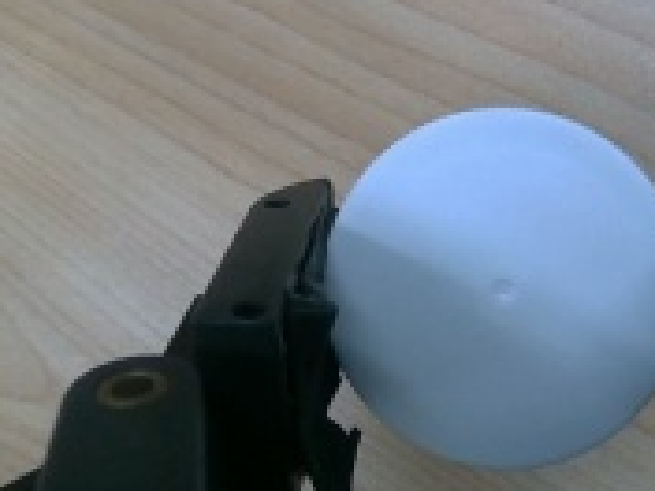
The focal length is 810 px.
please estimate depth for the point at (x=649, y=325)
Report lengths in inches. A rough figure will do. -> In this image, the depth of the point at (x=649, y=325) is roughly 3 inches.
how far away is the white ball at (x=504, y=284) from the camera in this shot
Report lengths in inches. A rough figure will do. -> From the lens, the white ball at (x=504, y=284) is about 3 inches away.
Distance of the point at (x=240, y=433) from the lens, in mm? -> Measured from the camera, the point at (x=240, y=433) is 77 millimetres away.
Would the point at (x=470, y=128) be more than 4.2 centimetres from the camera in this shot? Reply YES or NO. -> YES
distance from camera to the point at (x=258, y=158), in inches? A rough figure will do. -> The camera is separated from the point at (x=258, y=158) by 6 inches.
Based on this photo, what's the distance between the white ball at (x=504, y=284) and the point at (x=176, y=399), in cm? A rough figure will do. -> Taking depth into account, the white ball at (x=504, y=284) and the point at (x=176, y=399) are 4 centimetres apart.
